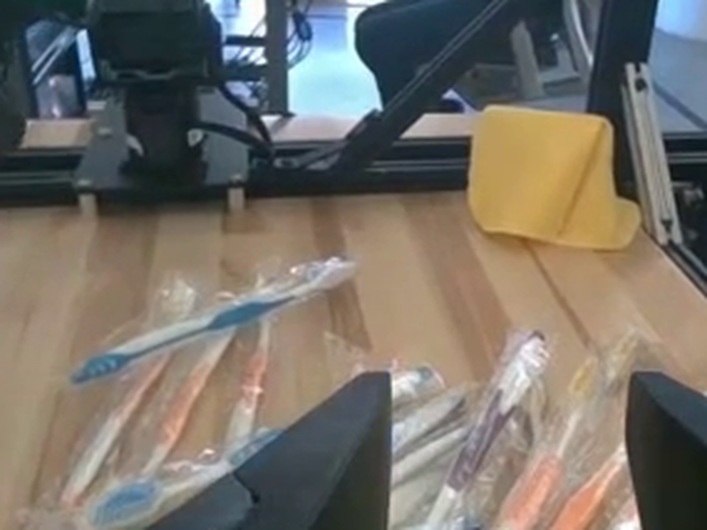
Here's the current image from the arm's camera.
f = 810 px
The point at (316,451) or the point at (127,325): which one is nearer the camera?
point at (316,451)
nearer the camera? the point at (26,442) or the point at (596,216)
point at (26,442)
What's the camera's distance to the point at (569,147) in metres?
0.568
